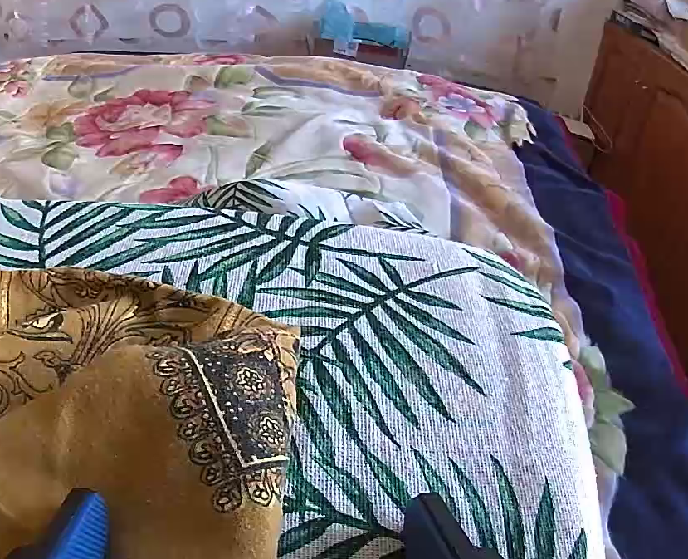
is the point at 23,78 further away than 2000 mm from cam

No

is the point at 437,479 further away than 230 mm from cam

No

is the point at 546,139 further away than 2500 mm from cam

No

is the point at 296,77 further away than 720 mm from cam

Yes

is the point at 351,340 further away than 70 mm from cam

Yes

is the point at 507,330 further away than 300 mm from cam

No

